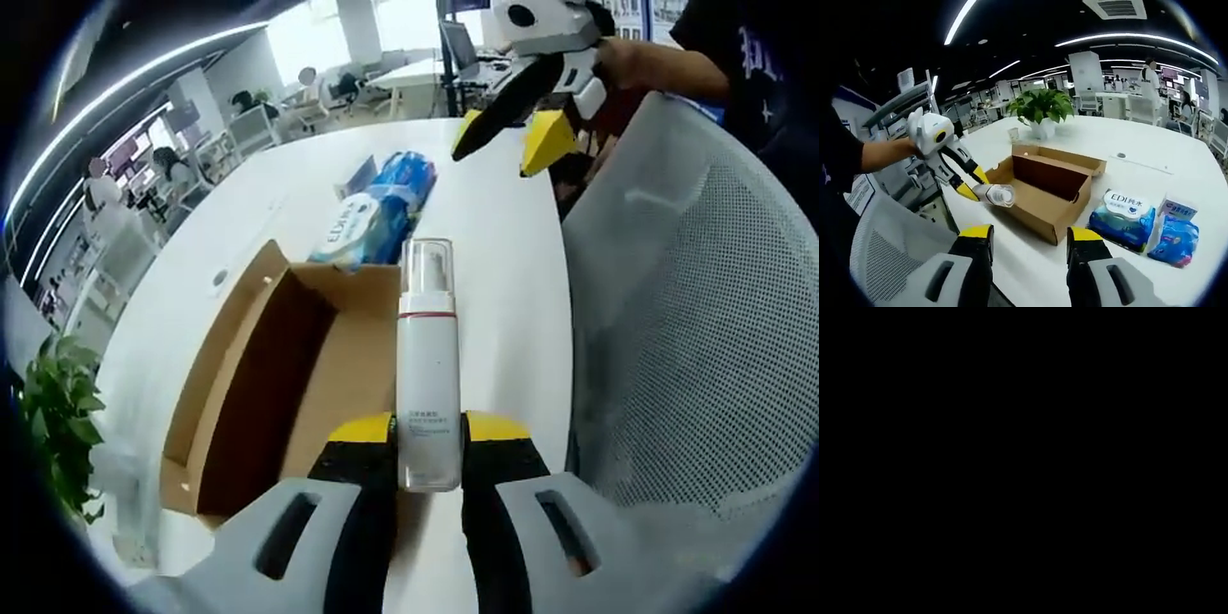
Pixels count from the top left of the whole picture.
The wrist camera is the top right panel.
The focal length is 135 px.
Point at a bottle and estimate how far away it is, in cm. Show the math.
Position in the image: (995, 194)
Opposite edges: (993, 184), (993, 204)
Apparent span = 204 - 184 = 20 px
Actual span ≈ 3.1 cm
Depth = focal length × actual span / apparent span = 135 × 3.1 / 20 = 20.9 cm
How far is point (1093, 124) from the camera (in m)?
0.854
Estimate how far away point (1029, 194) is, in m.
0.411
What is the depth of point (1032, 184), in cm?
45.2
